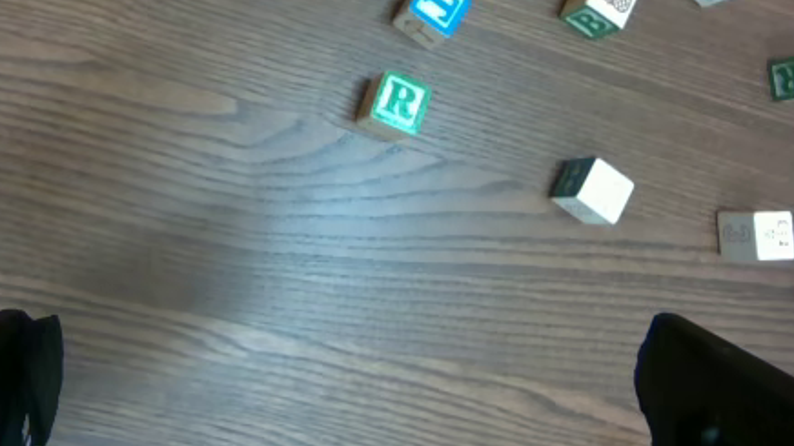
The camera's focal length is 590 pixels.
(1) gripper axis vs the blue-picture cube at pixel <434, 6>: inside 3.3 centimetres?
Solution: Nope.
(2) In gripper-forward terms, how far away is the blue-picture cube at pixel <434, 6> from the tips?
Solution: Close to 27.3 centimetres.
